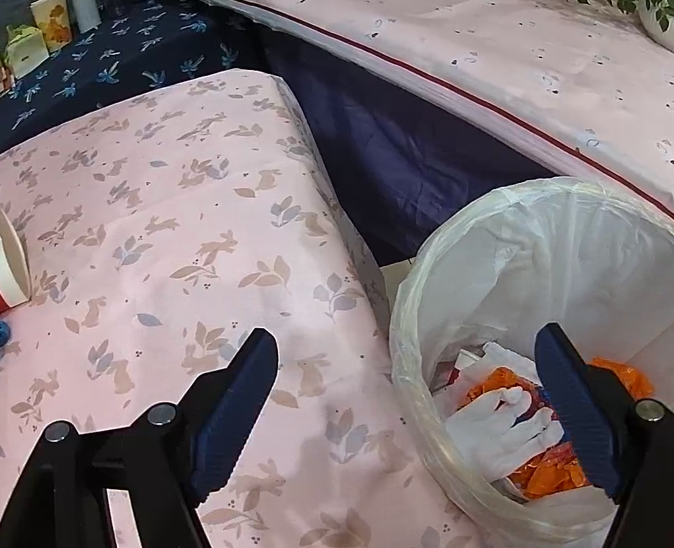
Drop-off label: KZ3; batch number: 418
Prompt: When you look at this photo, can you tell me which of the two, the point at (244, 115) or the point at (606, 275), is positioned farther away from the camera that took it?
Response: Looks like the point at (244, 115).

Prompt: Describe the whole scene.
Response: A two-fingered black gripper is held over a table covered with a pink cloth printed with rabbits and leaves. To the right is a lined bin holding a white glove and crumpled orange material. Other cloth-covered surfaces stand behind, with a few items at the top left and a potted plant at the top right.

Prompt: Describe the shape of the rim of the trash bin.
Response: The rim of the trash bin is round.

Prompt: How far is the white glove located at (494, 424) from where the picture was taken? Round it.
Response: Maybe 34 cm.

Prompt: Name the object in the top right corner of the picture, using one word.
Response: Plant

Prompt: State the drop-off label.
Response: The drop-off label is KZ3.

